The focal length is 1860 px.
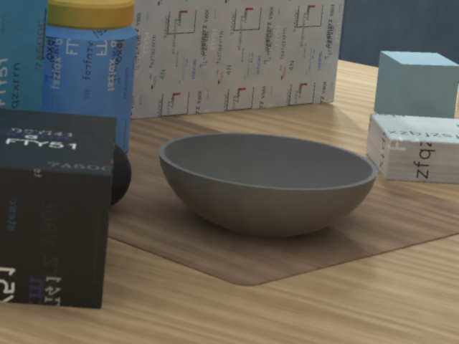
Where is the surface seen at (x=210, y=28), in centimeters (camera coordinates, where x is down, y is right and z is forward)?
(-9.8, -1.3, 126.3)

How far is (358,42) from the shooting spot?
273.6cm

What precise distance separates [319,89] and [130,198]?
31.8cm

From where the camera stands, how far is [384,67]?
52.13 inches

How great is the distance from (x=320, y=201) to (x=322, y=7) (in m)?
0.37

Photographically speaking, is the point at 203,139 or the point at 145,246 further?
the point at 203,139

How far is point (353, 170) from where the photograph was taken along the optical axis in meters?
1.05

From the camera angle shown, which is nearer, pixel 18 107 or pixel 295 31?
pixel 18 107

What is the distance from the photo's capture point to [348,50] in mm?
2723

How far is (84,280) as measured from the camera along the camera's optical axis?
0.86 meters

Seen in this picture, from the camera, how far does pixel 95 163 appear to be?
868 millimetres

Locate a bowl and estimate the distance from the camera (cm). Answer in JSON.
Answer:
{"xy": [269, 170], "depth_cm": 107.3}

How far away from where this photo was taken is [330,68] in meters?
1.34

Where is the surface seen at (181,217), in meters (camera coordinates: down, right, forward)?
(0.025, -0.026, 1.026)

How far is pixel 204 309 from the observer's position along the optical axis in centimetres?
88.1

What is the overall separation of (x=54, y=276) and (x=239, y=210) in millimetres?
144

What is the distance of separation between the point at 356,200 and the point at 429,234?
0.07 m
